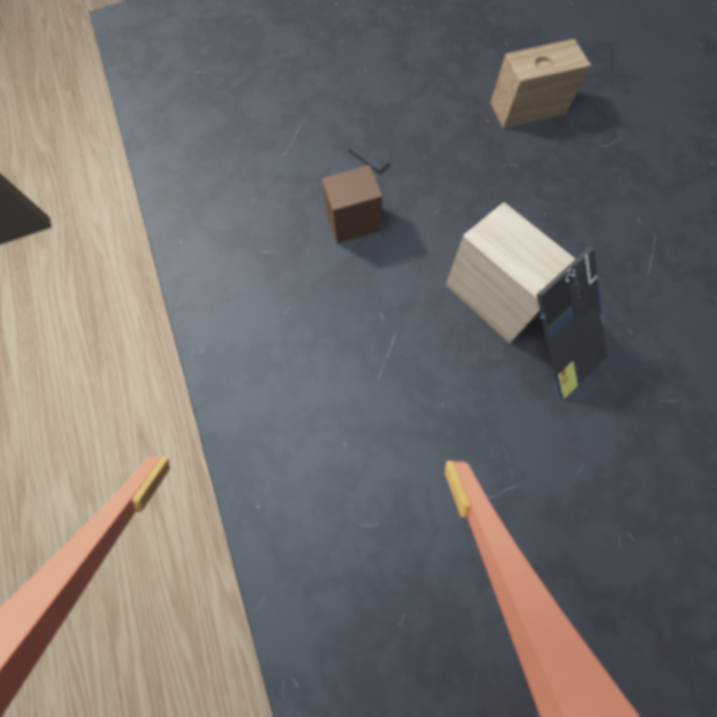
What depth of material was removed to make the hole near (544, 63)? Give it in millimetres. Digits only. 5
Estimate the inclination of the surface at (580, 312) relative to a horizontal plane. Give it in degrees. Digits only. 52
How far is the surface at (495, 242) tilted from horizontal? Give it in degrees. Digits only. 0
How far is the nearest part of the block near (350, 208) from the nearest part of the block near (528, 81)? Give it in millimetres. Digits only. 192
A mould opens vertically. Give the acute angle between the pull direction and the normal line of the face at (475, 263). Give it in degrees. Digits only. 90
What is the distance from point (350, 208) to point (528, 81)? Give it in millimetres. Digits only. 246
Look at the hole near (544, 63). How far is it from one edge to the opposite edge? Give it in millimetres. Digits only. 21
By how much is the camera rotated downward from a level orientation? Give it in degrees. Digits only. 71
